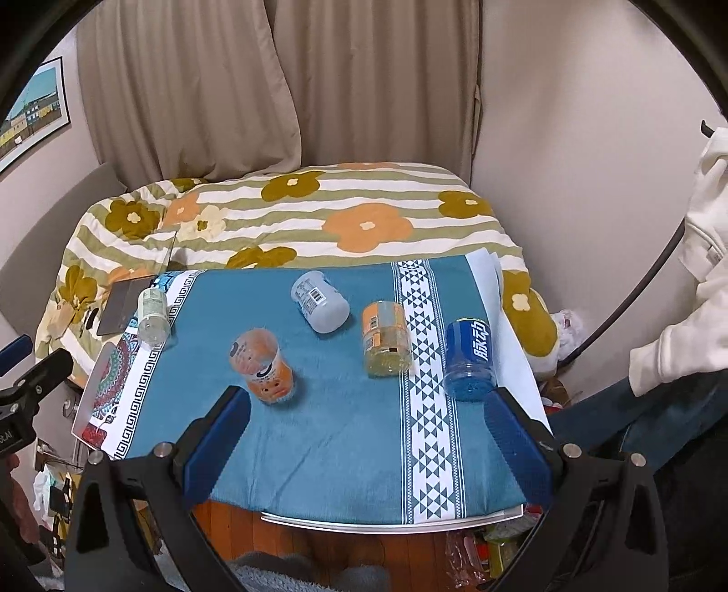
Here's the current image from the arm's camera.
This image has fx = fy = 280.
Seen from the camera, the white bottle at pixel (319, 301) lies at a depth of 0.37 metres.
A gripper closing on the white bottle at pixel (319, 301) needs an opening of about 0.06 metres.
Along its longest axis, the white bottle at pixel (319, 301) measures 0.09 metres.
